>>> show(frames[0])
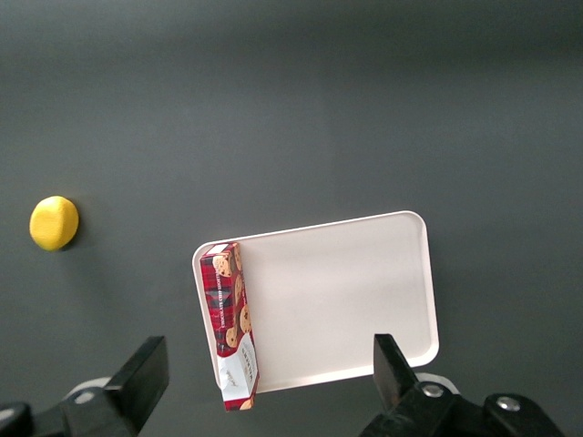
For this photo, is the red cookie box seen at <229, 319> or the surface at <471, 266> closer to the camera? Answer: red cookie box seen at <229, 319>
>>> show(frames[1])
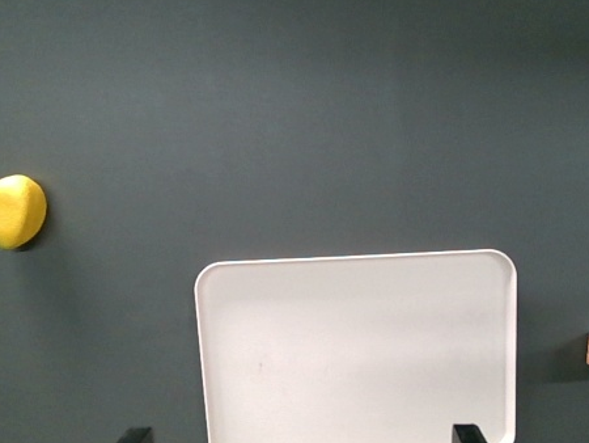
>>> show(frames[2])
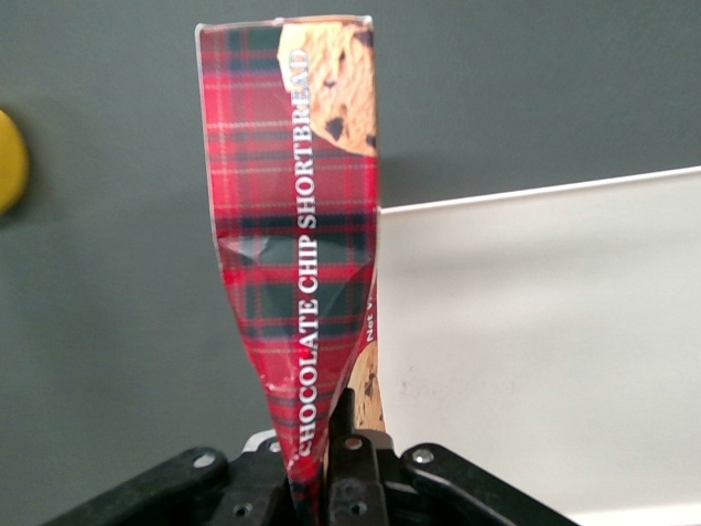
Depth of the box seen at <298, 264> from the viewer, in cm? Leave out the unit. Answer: 9.1
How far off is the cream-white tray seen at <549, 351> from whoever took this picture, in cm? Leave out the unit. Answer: 29.6
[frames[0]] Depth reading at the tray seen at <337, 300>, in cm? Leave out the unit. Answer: 56.1
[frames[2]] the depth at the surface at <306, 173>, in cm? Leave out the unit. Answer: 9.1
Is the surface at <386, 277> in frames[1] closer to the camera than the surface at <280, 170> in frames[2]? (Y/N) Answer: N.
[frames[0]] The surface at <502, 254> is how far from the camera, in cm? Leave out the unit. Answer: 57.0
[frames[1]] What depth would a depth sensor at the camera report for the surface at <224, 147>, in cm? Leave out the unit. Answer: 57.8
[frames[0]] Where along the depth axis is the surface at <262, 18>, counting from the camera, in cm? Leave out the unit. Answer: 50.6
